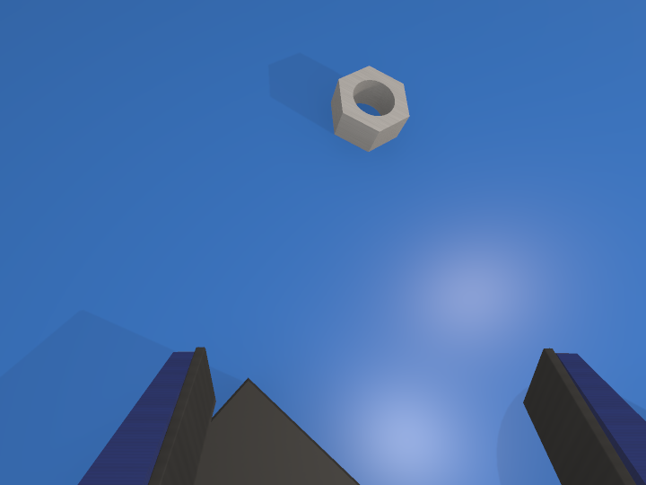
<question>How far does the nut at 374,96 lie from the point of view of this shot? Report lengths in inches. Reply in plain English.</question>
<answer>It's about 9.9 inches away.</answer>
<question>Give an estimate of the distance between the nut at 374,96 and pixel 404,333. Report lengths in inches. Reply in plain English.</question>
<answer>approx 5.4 inches</answer>
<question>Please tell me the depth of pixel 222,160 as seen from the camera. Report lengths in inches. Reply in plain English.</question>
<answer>Close to 8.9 inches.</answer>
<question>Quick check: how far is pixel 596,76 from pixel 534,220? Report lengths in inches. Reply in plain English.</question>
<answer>roughly 5.6 inches</answer>
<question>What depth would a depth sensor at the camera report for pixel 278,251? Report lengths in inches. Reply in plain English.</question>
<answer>8.5 inches.</answer>
